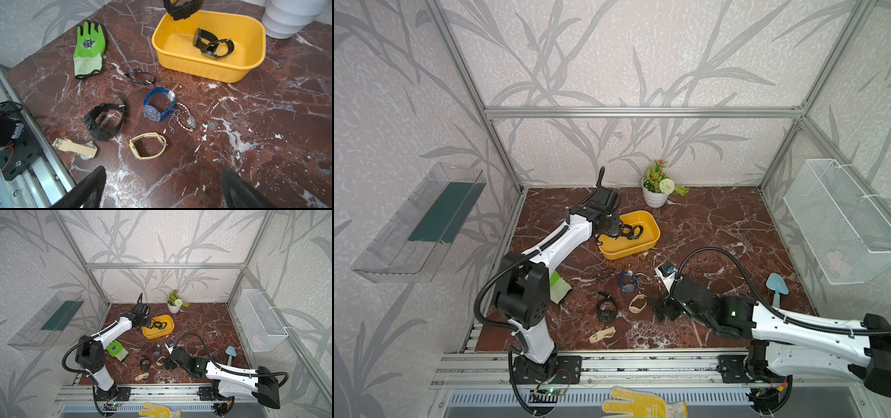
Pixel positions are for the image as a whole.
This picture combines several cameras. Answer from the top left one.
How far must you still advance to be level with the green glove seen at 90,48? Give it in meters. 0.343
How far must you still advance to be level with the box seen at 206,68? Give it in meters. 0.205
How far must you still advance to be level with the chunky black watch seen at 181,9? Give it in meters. 0.196
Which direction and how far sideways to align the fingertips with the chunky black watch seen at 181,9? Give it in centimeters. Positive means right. 3.3
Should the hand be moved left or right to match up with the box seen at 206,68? right
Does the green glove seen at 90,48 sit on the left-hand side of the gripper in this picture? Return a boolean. True
